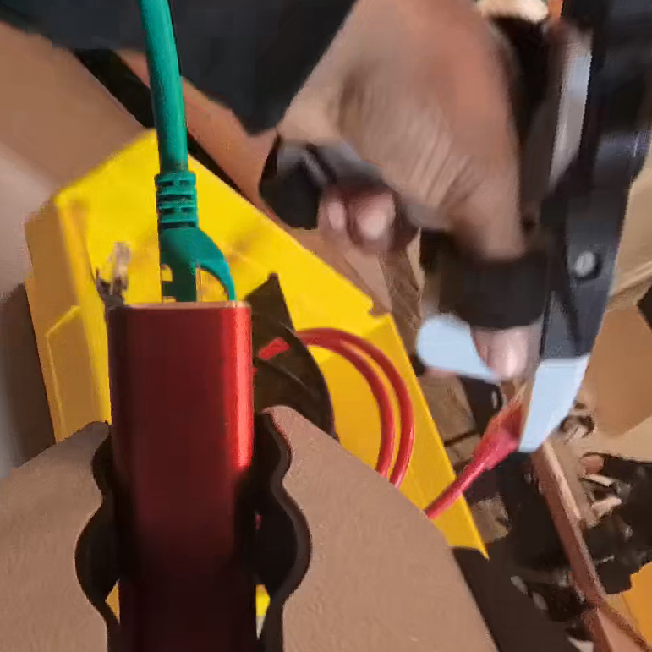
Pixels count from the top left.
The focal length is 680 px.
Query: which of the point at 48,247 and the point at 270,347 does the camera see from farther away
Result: point at 270,347
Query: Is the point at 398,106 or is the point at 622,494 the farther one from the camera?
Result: point at 622,494
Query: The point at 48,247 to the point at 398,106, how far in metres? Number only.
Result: 0.172
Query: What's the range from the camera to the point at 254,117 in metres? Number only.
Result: 0.229
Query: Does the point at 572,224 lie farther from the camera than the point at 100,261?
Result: no
